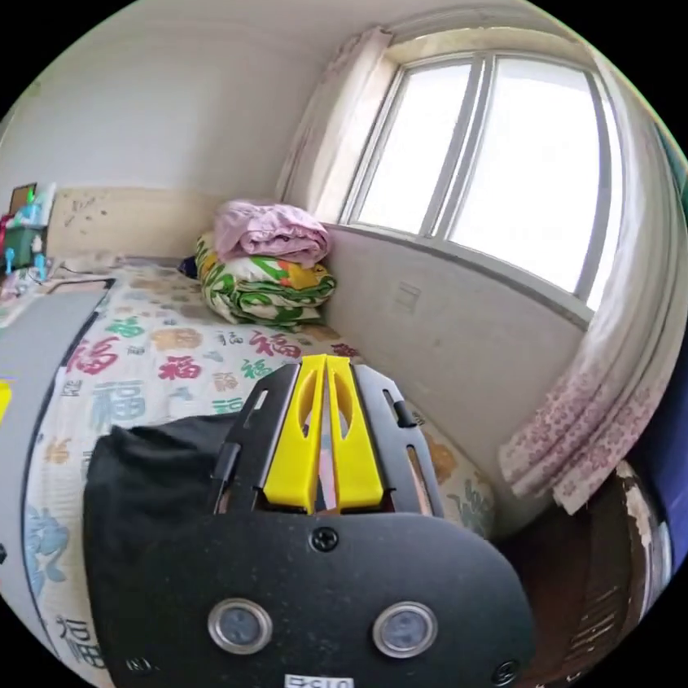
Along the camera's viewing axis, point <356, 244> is 173 centimeters out.
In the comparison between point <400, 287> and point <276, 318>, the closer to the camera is point <400, 287>.
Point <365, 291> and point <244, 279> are 85 centimeters apart.
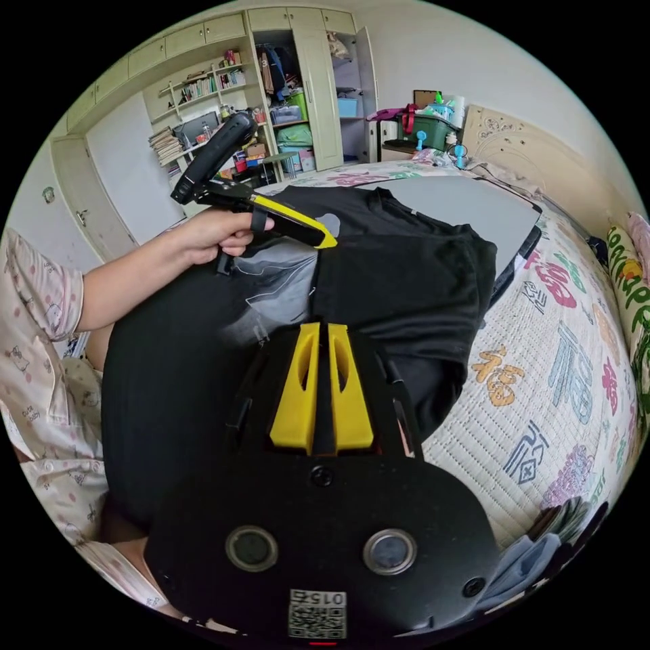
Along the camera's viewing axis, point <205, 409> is 25 centimeters out.
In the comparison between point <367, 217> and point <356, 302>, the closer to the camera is point <356, 302>.
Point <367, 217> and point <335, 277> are 28 centimeters apart.
